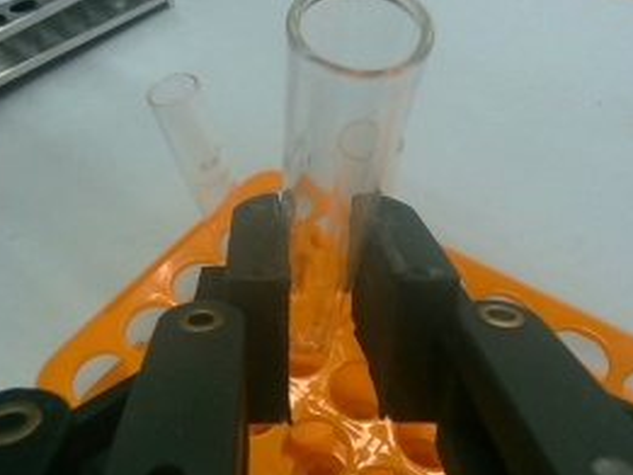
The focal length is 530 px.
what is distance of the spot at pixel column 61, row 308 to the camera Somewhere near 9.2 inches.
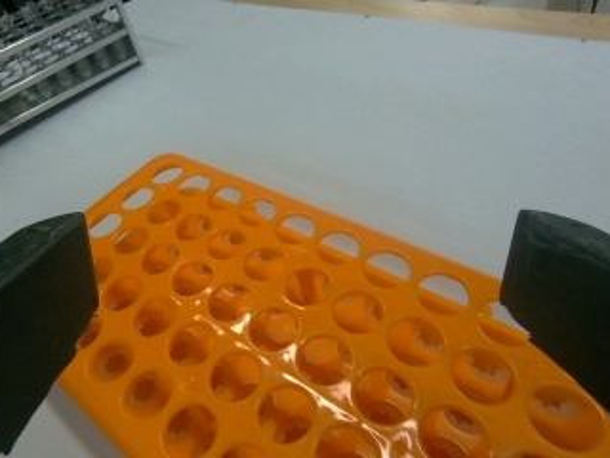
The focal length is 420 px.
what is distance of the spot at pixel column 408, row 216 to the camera Somewhere near 9.9 inches.
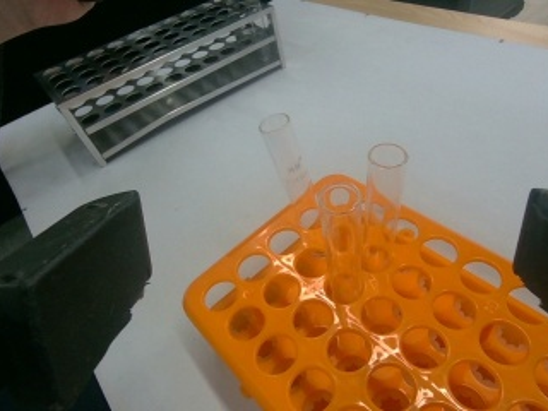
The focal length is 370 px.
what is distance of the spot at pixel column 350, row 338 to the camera Somewhere near 6.4 inches.
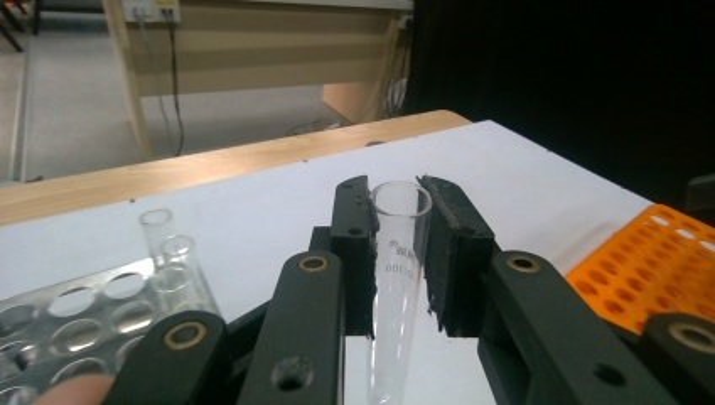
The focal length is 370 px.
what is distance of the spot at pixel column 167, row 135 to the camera Somewhere near 65.9 inches.
